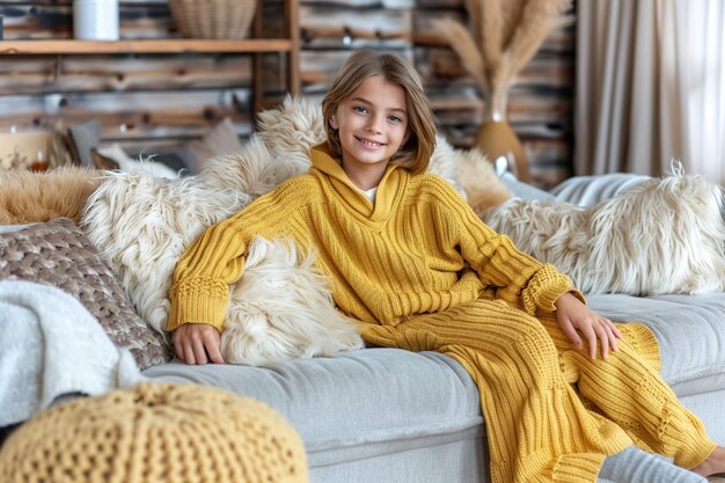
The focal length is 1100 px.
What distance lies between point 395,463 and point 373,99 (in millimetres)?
742

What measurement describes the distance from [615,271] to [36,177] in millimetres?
1317

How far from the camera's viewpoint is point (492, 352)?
2.03m

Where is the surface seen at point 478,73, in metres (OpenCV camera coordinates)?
(0.46, -0.66, 4.32)

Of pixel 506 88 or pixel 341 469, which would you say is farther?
pixel 506 88

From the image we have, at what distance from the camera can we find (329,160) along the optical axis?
7.55 ft

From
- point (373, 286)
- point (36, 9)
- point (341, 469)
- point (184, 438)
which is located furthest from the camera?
point (36, 9)

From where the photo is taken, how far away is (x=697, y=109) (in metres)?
3.92

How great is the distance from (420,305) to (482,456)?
35 cm

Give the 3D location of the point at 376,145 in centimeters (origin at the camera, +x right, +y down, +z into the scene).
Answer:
(3, -20, 224)

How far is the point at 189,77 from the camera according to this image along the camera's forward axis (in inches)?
162

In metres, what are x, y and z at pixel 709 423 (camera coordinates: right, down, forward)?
(0.74, 0.39, 2.35)

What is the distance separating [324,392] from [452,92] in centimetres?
290

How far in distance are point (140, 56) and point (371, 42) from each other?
0.94m

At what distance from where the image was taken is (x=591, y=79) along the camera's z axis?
14.8 ft

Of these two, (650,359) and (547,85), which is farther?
(547,85)

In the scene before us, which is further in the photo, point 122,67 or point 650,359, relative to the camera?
point 122,67

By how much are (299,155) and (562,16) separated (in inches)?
86.1

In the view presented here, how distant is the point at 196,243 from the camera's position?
2.17 metres

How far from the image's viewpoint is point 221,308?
2059mm

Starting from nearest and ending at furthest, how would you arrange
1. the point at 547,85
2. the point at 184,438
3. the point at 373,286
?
1. the point at 184,438
2. the point at 373,286
3. the point at 547,85

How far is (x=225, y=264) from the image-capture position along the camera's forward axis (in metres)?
2.11

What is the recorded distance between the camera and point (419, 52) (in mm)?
4527
